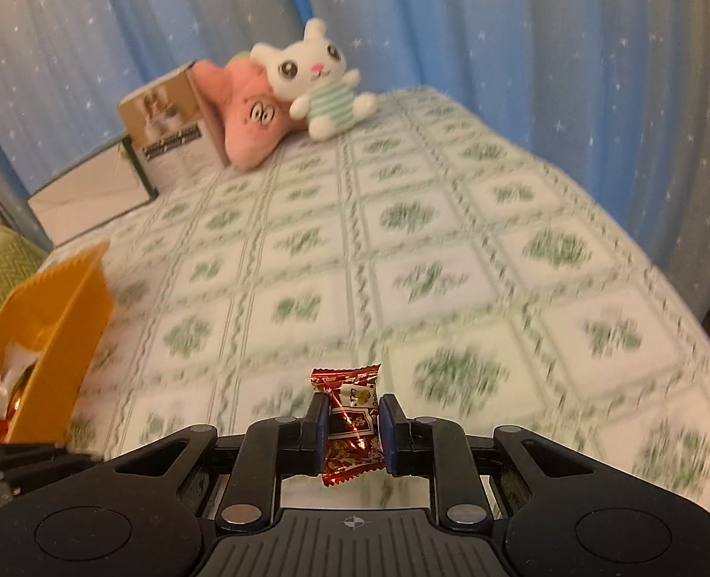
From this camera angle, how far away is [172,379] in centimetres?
26.5

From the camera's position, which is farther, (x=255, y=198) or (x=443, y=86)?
(x=443, y=86)

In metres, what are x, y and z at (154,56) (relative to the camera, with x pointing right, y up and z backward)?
(-0.493, 0.585, -0.732)

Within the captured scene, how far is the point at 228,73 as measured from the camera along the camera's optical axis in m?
0.51

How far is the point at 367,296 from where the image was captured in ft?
0.91

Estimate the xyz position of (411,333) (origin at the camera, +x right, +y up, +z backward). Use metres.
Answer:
(0.036, -0.029, -0.242)

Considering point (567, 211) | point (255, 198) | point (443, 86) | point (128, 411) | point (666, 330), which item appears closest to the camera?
point (666, 330)

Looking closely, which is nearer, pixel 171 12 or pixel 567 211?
pixel 567 211

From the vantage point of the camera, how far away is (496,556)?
44mm

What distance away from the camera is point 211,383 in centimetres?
25.3

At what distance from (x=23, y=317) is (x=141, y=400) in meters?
0.29

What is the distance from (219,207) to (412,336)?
32.4 cm

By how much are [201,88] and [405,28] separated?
39.2 centimetres

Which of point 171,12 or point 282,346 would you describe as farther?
point 171,12

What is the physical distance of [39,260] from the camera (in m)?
1.05

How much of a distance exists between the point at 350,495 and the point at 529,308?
15.8cm

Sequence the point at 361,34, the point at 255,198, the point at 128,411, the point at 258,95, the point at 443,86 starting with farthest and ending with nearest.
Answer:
the point at 443,86, the point at 361,34, the point at 258,95, the point at 255,198, the point at 128,411

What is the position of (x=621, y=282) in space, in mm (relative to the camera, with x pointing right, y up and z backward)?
(186, 7, -221)

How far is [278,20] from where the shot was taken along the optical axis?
58.3 centimetres

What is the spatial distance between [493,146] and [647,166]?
2.237ft

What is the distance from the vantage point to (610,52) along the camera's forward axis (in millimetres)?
547

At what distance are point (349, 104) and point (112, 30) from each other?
2.315ft

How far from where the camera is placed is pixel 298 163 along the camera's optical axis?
1.605ft
